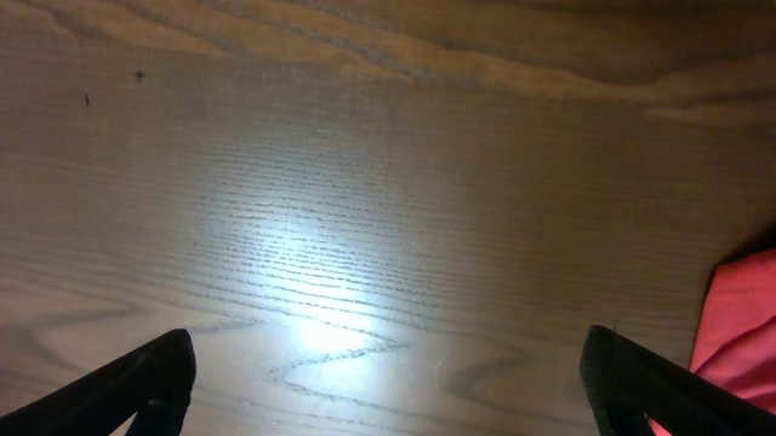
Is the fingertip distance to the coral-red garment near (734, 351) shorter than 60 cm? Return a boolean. True
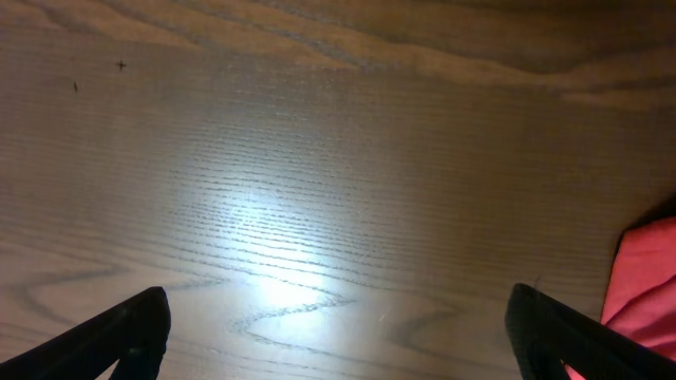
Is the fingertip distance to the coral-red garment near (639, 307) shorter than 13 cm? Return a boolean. False
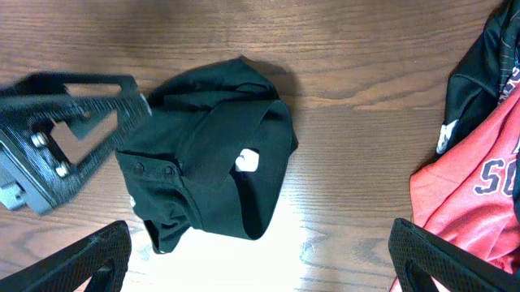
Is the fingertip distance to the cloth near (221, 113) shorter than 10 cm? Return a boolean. False
